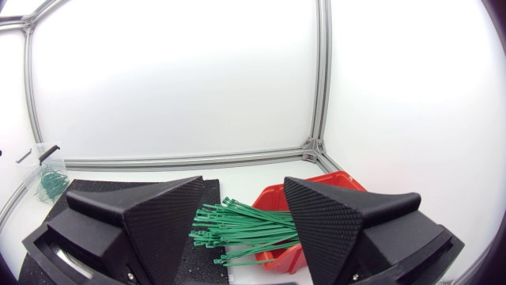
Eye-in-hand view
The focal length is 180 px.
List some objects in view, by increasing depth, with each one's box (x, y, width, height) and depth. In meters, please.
red plastic bin: [252, 171, 114, 103]; 0.228 m
green zip tie: [221, 241, 78, 19]; 0.236 m
black foam mat: [19, 180, 209, 105]; 0.264 m

